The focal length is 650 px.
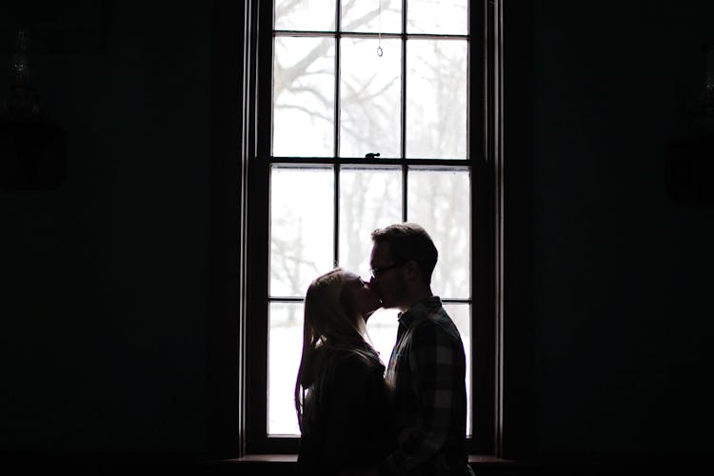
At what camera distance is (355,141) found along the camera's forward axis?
2871 millimetres

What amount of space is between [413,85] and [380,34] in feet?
0.90

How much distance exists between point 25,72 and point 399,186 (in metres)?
1.58

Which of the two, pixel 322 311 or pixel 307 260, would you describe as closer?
pixel 322 311

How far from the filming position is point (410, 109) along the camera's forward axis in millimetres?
2881

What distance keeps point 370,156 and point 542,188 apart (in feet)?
2.43

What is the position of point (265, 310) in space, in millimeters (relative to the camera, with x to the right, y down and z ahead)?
(-397, 314, 2799)

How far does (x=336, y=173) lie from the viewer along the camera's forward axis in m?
2.85

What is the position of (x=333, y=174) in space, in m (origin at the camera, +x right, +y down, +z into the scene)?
(-0.10, -0.28, 2.86)

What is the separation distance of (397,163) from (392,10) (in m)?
0.70

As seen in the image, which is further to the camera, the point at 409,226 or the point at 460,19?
the point at 460,19

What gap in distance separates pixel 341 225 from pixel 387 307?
816 mm

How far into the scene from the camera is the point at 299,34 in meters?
2.89

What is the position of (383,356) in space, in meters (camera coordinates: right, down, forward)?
(0.11, 0.52, 2.85)

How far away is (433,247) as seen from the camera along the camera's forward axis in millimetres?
2037

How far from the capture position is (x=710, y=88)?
102 inches

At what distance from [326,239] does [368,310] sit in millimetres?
779

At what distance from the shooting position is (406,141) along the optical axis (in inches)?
113

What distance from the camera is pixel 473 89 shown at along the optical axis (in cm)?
287

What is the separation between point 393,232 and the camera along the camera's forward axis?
2.01m
